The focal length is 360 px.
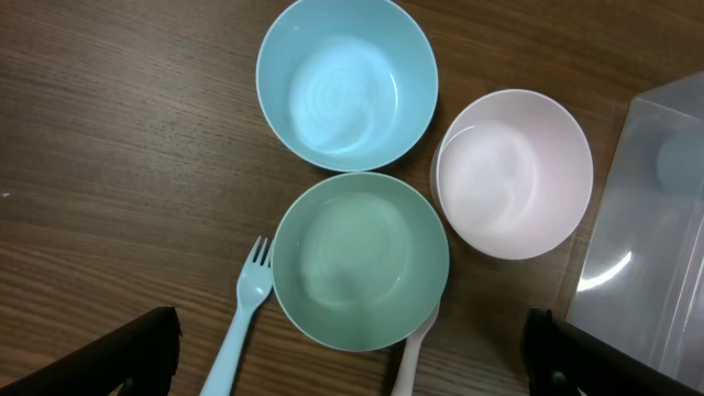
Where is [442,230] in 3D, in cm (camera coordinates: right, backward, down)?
(6.1, -24.1, 2.1)

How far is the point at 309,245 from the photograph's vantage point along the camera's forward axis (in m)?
0.275

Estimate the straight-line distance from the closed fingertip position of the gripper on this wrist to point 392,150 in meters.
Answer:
0.177

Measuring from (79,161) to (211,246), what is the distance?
0.364ft

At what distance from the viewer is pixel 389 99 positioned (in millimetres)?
279

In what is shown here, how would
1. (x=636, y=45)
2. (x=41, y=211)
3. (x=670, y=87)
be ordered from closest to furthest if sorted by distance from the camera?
(x=41, y=211) → (x=670, y=87) → (x=636, y=45)

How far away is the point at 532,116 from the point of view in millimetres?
269

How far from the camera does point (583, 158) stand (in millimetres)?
258

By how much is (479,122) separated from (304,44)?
14.9cm

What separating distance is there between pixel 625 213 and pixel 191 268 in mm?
366

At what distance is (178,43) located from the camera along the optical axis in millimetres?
261

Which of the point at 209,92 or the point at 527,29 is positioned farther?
the point at 527,29

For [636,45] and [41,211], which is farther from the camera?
[636,45]

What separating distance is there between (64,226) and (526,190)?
35.5 centimetres

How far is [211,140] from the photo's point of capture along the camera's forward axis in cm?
26.5

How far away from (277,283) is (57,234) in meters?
0.166

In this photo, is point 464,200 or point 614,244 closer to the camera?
point 464,200

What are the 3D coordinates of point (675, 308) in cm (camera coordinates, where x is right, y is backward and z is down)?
(29.4, -32.1, 10.0)

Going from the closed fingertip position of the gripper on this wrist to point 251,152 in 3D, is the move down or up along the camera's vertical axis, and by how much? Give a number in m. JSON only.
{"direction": "up", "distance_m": 0.069}

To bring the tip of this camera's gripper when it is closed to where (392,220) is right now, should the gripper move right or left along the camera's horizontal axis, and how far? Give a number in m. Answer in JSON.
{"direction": "right", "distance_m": 0.032}

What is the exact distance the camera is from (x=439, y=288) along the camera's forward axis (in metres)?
0.242

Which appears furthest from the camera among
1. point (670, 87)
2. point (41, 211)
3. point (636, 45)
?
point (636, 45)

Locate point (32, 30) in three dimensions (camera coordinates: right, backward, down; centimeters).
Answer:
(-22.5, -24.8, -11.8)

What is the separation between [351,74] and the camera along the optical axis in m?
0.276

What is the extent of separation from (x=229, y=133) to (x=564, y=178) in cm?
25.8

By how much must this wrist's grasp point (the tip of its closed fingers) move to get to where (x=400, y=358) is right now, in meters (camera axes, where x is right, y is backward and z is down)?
(0.040, -0.192, 0.095)

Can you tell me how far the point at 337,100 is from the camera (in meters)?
0.275
